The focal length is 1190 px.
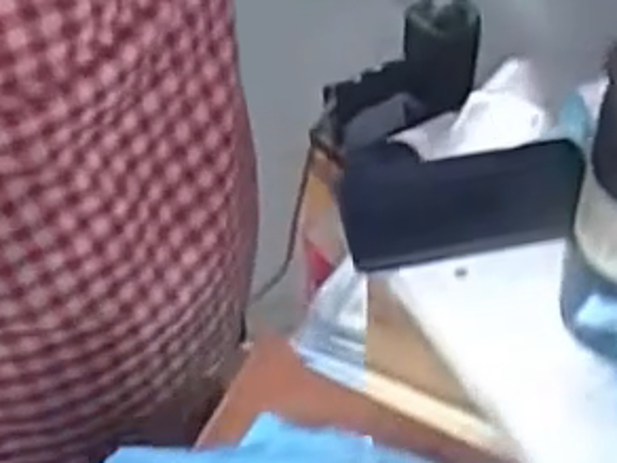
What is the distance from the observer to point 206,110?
0.856 metres

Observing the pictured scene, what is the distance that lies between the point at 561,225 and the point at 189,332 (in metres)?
0.320

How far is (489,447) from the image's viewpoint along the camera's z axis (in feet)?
2.507

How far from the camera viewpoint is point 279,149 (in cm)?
209.8

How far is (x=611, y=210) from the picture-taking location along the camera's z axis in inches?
23.49

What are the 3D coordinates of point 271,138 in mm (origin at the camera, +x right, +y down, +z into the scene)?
(-61, -158, 2091)

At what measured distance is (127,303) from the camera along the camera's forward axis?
83.9 centimetres

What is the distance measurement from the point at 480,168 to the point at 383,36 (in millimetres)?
1266

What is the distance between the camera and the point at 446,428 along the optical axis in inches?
30.59

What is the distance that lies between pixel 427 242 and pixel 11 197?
249mm

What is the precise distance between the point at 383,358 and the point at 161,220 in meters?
0.186

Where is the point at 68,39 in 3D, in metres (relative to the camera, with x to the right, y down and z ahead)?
(-0.131, -0.105, 0.685)

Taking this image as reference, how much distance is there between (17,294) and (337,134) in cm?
59.4

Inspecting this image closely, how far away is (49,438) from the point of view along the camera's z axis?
879 millimetres

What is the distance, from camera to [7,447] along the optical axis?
0.878 metres

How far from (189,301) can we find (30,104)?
9.17 inches

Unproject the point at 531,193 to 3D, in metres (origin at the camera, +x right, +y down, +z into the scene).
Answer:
(0.138, -0.023, 0.726)

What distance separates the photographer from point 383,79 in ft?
4.303
